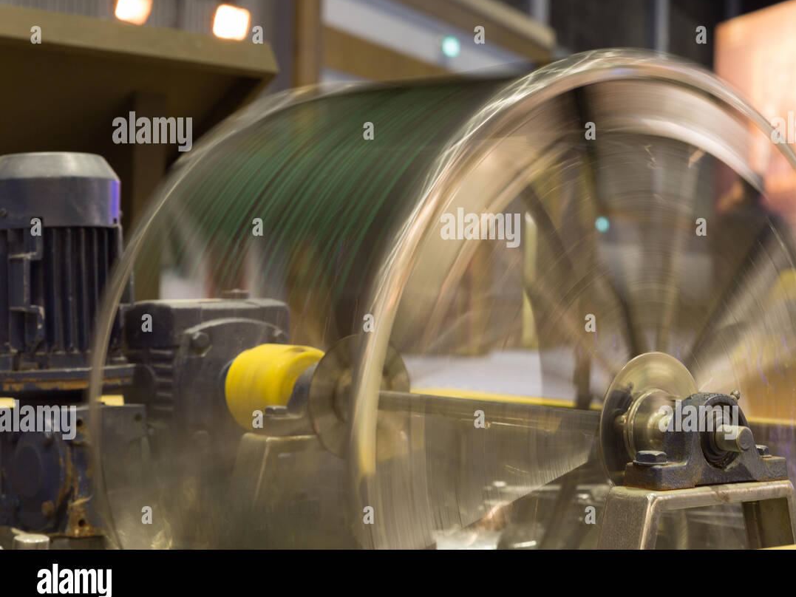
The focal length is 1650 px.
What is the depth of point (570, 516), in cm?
334.8
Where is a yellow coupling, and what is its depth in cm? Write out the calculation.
Position in the image: (265, 377)
Endpoints: (227, 406), (308, 346)
Size in the image = √((308 - 227)² + (406 - 346)²) = 101 px
Actual size ≈ 17.9 cm
Depth = focal length × actual size / size in the image = 1650 × 17.9 / 101 = 292.4 cm
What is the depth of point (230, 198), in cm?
301.0
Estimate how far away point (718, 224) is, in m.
3.341
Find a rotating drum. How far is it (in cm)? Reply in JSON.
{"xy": [488, 309], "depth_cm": 310.9}
